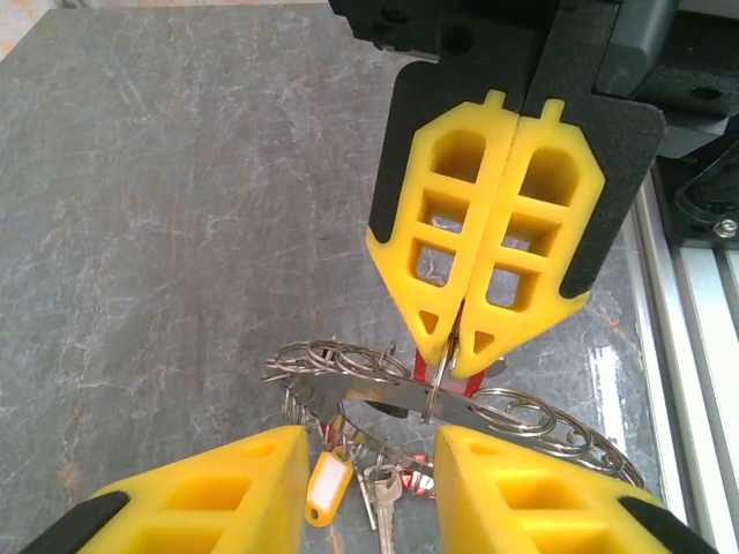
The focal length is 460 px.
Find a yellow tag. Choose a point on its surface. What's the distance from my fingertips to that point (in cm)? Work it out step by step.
Where the fingertips would meet: pixel (369, 446), depth ~ 9.4 cm
Yellow tag: pixel (326, 485), depth ~ 25.5 cm
Forward = object depth - fingertip depth = 25.5 - 9.4 = 16.1 cm
Right of the fingertips ~ -2.2 cm
Down from the fingertips ~ 8.2 cm
Distance = sqrt(forward**2 + right**2 + down**2) = sqrt(16.1**2 + (-2.2)**2 + 8.2**2) = 18.2 cm
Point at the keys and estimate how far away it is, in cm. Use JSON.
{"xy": [389, 499], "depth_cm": 26.5}
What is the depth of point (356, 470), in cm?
27.3
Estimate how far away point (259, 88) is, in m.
0.48
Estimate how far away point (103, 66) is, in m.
0.54
